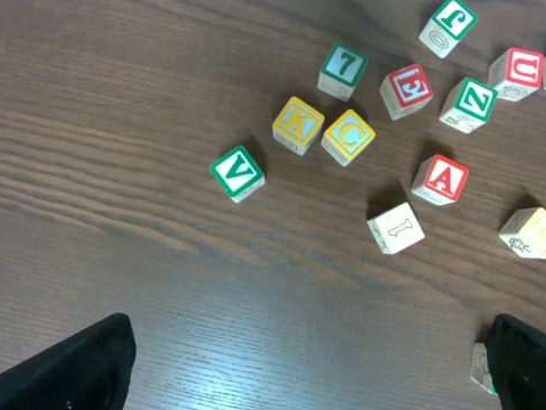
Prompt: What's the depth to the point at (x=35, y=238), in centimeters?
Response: 30.7

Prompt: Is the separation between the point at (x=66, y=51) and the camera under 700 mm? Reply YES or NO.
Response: YES

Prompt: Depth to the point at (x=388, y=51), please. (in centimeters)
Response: 31.7

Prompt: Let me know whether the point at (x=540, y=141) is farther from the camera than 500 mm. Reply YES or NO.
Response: NO

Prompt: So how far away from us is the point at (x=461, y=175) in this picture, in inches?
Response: 10.8

